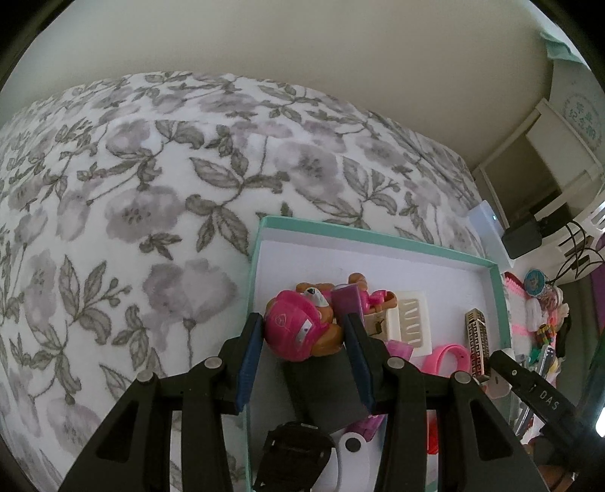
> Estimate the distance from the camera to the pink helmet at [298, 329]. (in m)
around 0.099 m
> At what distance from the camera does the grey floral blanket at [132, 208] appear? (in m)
around 0.151 m
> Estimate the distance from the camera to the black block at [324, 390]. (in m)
around 0.115 m
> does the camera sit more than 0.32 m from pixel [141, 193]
no
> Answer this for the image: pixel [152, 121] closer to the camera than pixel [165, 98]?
yes
